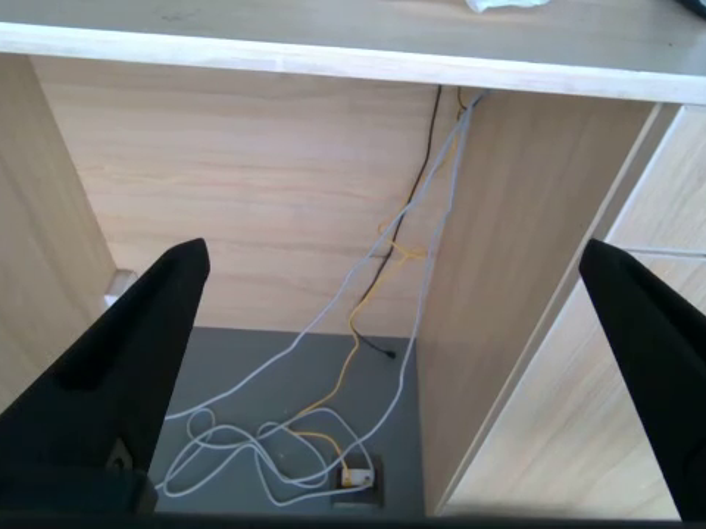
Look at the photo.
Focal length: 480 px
The segment joining the surface at [356, 269] and the surface at [124, 215] has a length of 21.7 inches.
The distance from the camera to the surface at [400, 100] is 35.4 inches.
Depth comparison of the surface at [124, 215] and the surface at [359, 110]: the farther is the surface at [124, 215].
The surface at [334, 171] appears at a camera distance of 40.0 inches.
In this image, the depth of the surface at [356, 269] is roughly 47.7 inches.
The depth of the surface at [249, 456] is 46.4 inches.
Measured from the camera, the surface at [330, 440] is 47.3 inches away.
